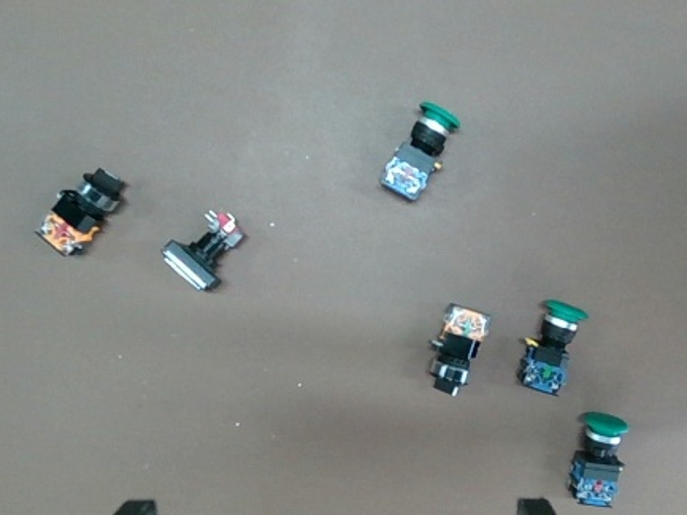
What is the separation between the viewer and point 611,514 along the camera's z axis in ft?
1.771

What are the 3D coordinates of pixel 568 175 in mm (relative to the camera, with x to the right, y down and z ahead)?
(198, -72, 533)

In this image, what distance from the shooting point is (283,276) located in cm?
54.8

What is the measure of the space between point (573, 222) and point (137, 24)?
0.414 m

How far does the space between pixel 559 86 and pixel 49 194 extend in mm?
454

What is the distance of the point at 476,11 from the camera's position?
53.2 cm

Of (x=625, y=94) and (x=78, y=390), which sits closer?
(x=625, y=94)

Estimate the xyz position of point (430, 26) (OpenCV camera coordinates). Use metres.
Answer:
(0.075, -0.198, 0.534)

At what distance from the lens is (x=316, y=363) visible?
1.803ft

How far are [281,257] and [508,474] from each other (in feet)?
0.939

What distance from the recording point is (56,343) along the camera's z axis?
0.561 meters

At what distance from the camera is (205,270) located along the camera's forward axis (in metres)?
0.528

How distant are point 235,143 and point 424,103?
166 mm

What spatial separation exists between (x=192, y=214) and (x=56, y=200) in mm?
121

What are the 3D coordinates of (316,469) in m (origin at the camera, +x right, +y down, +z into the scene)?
(-0.024, 0.195, 0.553)

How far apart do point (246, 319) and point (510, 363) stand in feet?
0.785

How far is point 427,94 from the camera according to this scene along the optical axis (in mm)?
536

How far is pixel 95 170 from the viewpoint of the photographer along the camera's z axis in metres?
0.553

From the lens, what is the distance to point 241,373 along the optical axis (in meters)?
0.553
